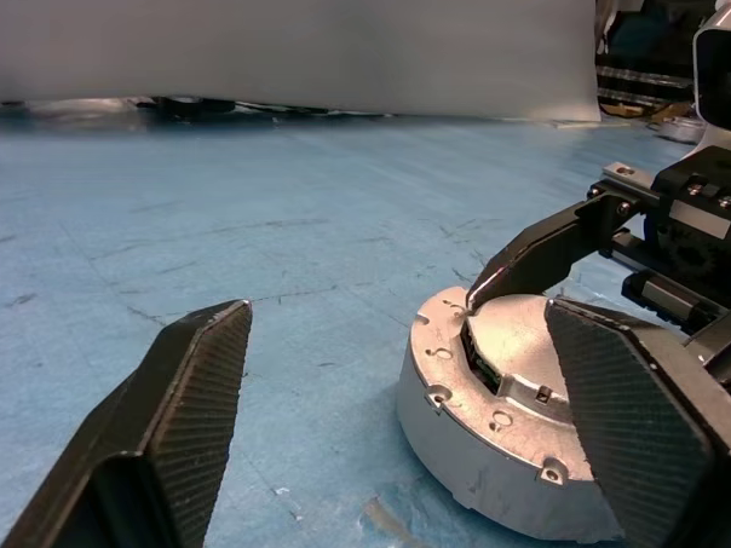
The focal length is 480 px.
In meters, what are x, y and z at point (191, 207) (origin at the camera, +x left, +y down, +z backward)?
(0.121, -0.046, -0.328)

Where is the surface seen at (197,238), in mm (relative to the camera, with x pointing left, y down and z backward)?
(101, -21, -284)

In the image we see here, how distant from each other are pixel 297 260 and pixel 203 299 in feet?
0.216

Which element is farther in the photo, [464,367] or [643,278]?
[643,278]

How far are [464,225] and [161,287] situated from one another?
230mm

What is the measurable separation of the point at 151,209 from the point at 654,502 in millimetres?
319

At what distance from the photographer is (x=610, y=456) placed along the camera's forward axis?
0.080 meters

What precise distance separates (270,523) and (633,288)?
15.3cm

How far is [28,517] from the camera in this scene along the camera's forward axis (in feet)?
0.170

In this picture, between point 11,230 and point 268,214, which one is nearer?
point 11,230

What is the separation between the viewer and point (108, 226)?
0.282 meters

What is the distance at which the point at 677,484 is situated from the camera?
64mm

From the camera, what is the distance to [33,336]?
183mm

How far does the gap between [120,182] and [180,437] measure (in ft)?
1.124

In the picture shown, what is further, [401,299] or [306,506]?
[401,299]

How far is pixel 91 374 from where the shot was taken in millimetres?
170

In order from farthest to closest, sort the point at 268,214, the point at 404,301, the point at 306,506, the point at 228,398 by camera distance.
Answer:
the point at 268,214 > the point at 404,301 > the point at 306,506 > the point at 228,398

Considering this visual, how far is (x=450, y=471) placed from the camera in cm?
13.4

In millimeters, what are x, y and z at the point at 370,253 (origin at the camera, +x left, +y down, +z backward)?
(-3, -13, -301)

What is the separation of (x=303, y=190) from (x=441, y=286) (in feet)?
0.571

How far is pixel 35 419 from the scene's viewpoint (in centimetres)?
14.9

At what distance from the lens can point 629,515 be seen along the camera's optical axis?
0.244 feet

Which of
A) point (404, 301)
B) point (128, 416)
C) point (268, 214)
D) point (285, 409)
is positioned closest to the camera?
point (128, 416)
